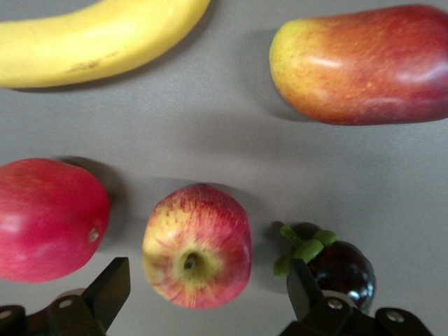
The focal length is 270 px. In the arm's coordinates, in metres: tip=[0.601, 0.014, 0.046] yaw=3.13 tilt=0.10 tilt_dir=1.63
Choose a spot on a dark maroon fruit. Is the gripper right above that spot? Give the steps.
Dark maroon fruit: pixel (336, 269)
Going straight down, the gripper lands at: (209, 273)
Offset right in the picture ≈ 0.081 m
Offset up in the picture ≈ -0.005 m
Picture right, in the arm's axes = (cos(yaw), sin(yaw)) = (cos(3.13), sin(3.13)) = (-1.000, 0.012)
Picture up, in the arm's axes = (-sin(yaw), cos(yaw)) = (-0.012, -1.000)
Move = offset right × picture right + offset up × picture up = 0.081 × (-1.000, 0.012) + (-0.005) × (-0.012, -1.000) = (-0.081, 0.006) m
New position = tip + move = (0.601, 0.014) + (-0.081, 0.006) = (0.520, 0.020) m
Length of the move = √((-0.081)² + 0.006²) = 0.081 m
Lined up (within 0.02 m)? 0.081 ≥ 0.02, so no
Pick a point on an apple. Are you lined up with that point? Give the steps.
Apple: pixel (197, 256)
Going straight down, the gripper lands at: (209, 273)
Offset right in the picture ≈ -0.006 m
Offset up in the picture ≈ 0.015 m
Picture right, in the arm's axes = (cos(yaw), sin(yaw)) = (cos(3.13), sin(3.13)) = (-1.000, 0.012)
Picture up, in the arm's axes = (-sin(yaw), cos(yaw)) = (-0.012, -1.000)
Move = offset right × picture right + offset up × picture up = -0.006 × (-1.000, 0.012) + 0.015 × (-0.012, -1.000) = (0.006, -0.015) m
New position = tip + move = (0.601, 0.014) + (0.006, -0.015) = (0.607, -0.001) m
Length of the move = √(0.006² + (-0.015)²) = 0.016 m
Lined up (within 0.02 m)? 0.016 < 0.02, so yes
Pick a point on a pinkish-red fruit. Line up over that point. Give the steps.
Pinkish-red fruit: pixel (49, 218)
Going straight down, the gripper lands at: (209, 273)
Offset right in the picture ≈ -0.084 m
Offset up in the picture ≈ 0.041 m
Picture right, in the arm's axes = (cos(yaw), sin(yaw)) = (cos(3.13), sin(3.13)) = (-1.000, 0.012)
Picture up, in the arm's axes = (-sin(yaw), cos(yaw)) = (-0.012, -1.000)
Move = offset right × picture right + offset up × picture up = -0.084 × (-1.000, 0.012) + 0.041 × (-0.012, -1.000) = (0.084, -0.042) m
New position = tip + move = (0.601, 0.014) + (0.084, -0.042) = (0.685, -0.028) m
Length of the move = √(0.084² + (-0.042)²) = 0.094 m
Lined up before moving (within 0.02 m)? 0.094 ≥ 0.02, so no
